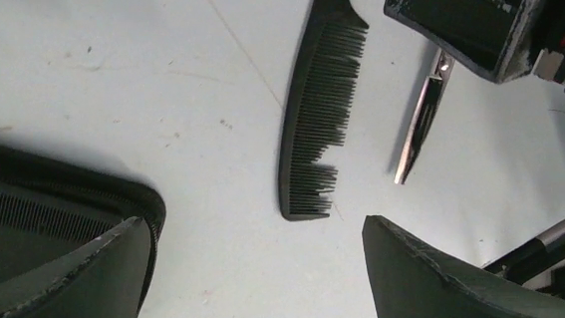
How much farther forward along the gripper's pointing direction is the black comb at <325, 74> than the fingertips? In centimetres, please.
10.5
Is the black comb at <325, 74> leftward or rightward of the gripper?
right
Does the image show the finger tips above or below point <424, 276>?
above
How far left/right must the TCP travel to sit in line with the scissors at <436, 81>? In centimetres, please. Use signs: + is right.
+10.2
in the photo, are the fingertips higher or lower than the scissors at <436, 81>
lower
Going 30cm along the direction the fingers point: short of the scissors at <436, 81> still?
no
